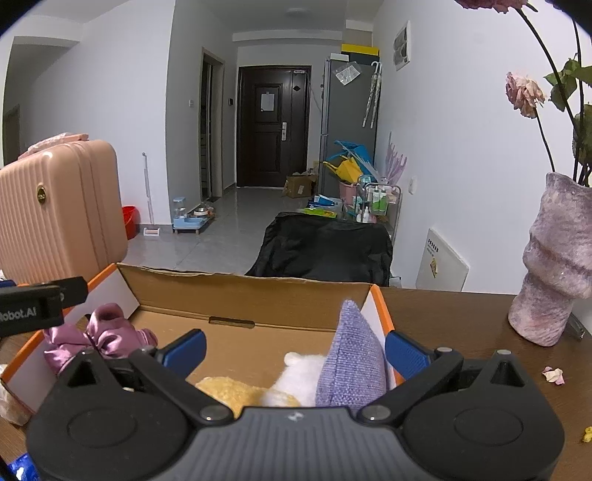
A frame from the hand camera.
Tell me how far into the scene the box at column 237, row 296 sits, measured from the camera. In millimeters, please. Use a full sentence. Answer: The box at column 237, row 296 sits 311 millimeters from the camera.
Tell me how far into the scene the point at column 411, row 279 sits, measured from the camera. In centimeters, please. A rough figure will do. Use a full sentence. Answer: The point at column 411, row 279 appears at a camera distance of 145 centimeters.
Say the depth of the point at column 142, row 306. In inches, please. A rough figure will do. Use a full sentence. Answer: The point at column 142, row 306 lies at roughly 13 inches from the camera.
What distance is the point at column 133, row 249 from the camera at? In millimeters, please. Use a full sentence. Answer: The estimated depth of the point at column 133, row 249 from the camera is 2334 millimeters.
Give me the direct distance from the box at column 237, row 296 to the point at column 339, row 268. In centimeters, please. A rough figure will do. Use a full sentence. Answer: The vector from the box at column 237, row 296 to the point at column 339, row 268 has a length of 78 centimeters.
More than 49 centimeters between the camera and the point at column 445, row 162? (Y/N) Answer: Y
